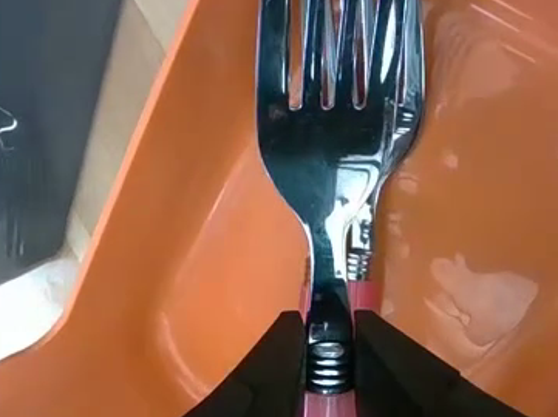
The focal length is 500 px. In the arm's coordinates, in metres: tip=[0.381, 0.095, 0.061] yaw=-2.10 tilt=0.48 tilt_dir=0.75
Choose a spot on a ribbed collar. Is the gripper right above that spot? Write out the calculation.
Ribbed collar: at (323, 359)
Going straight down, the gripper lands at: (392, 267)
Error right in the image: about 0.004 m
Error up in the image: about -0.001 m
Image right, in the arm's axes = (cos(yaw), sin(yaw)) = (cos(-2.10), sin(-2.10)) = (-0.505, -0.863)
Image up, in the arm's axes = (-sin(yaw), cos(yaw)) = (0.863, -0.505)
Move = error right * image right + error up * image up = 0.004 * (-0.505, -0.863) + (-0.001) * (0.863, -0.505) = (-0.003, -0.003) m
New position = tip + move = (0.381, 0.095) + (-0.003, -0.003) = (0.378, 0.092) m
Length of the move = sqrt((-0.003)^2 + (-0.003)^2) = 0.004 m
Lined up (within 0.02 m)? 0.004 < 0.02, so yes
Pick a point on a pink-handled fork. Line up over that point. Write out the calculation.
Pink-handled fork: at (337, 132)
Going straight down, the gripper lands at: (392, 267)
Error right in the image: about 0.002 m
Error up in the image: about 0.042 m
Image right, in the arm's axes = (cos(yaw), sin(yaw)) = (cos(-2.10), sin(-2.10)) = (-0.505, -0.863)
Image up, in the arm's axes = (-sin(yaw), cos(yaw)) = (0.863, -0.505)
Move = error right * image right + error up * image up = 0.002 * (-0.505, -0.863) + 0.042 * (0.863, -0.505) = (0.035, -0.023) m
New position = tip + move = (0.381, 0.095) + (0.035, -0.023) = (0.416, 0.072) m
Length of the move = sqrt(0.035^2 + (-0.023)^2) = 0.042 m
Already lined up (within 0.02 m)? 0.042 >= 0.02, so no
